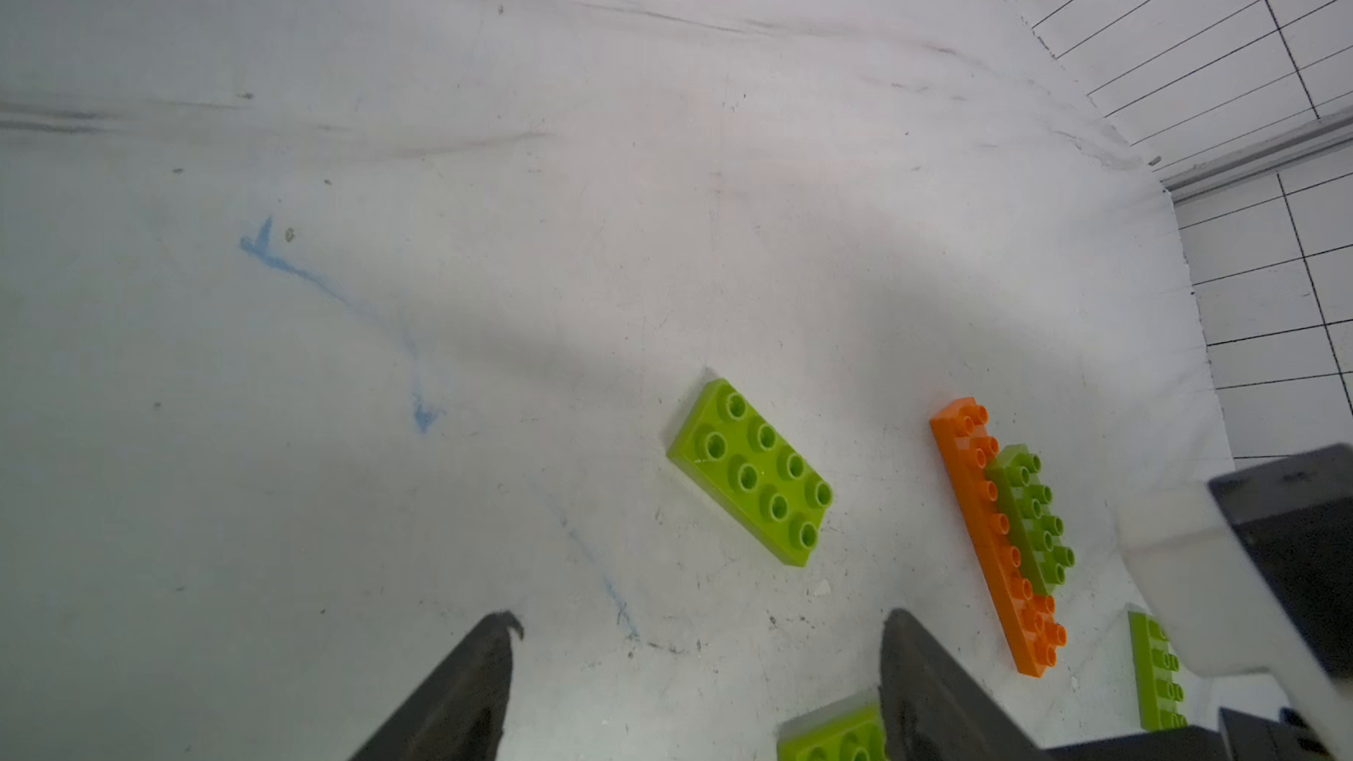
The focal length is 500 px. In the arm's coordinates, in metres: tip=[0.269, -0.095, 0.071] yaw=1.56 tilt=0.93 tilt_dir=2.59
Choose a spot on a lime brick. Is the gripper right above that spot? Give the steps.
Lime brick: at (1033, 517)
Going straight down, the gripper lands at: (555, 590)
Offset right in the image ~ 0.239 m
Offset up in the image ~ 0.016 m
Image right, in the arm's axes = (cos(yaw), sin(yaw)) = (cos(1.56), sin(1.56)) = (0.011, 1.000)
Image up, in the arm's axes = (-sin(yaw), cos(yaw)) = (-1.000, 0.011)
Move = offset right * image right + offset up * image up = 0.239 * (0.011, 1.000) + 0.016 * (-1.000, 0.011) = (-0.013, 0.239) m
New position = tip + move = (0.269, -0.095) + (-0.013, 0.239) = (0.256, 0.144) m
Distance to move = sqrt((-0.013)**2 + 0.239**2) = 0.239 m
Lined up (within 0.02 m)? 0.239 >= 0.02, so no
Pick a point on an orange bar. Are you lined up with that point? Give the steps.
Orange bar: at (973, 487)
Going straight down, the gripper lands at: (555, 590)
Offset right in the image ~ 0.209 m
Offset up in the image ~ 0.029 m
Image right, in the arm's axes = (cos(yaw), sin(yaw)) = (cos(1.56), sin(1.56)) = (0.011, 1.000)
Image up, in the arm's axes = (-sin(yaw), cos(yaw)) = (-1.000, 0.011)
Move = offset right * image right + offset up * image up = 0.209 * (0.011, 1.000) + 0.029 * (-1.000, 0.011) = (-0.027, 0.209) m
New position = tip + move = (0.269, -0.095) + (-0.027, 0.209) = (0.242, 0.114) m
Distance to move = sqrt((-0.027)**2 + 0.209**2) = 0.211 m
Lined up (within 0.02 m)? 0.211 >= 0.02, so no
